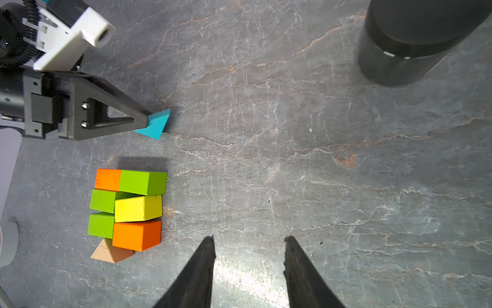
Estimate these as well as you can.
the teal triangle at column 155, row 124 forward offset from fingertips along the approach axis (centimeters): 16.0
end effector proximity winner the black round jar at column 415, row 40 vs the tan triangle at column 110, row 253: black round jar
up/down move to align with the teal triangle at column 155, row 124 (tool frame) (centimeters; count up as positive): 1.2
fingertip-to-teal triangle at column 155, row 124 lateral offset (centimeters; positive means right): -12.6
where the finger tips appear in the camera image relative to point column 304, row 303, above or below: above
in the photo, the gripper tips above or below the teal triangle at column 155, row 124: below
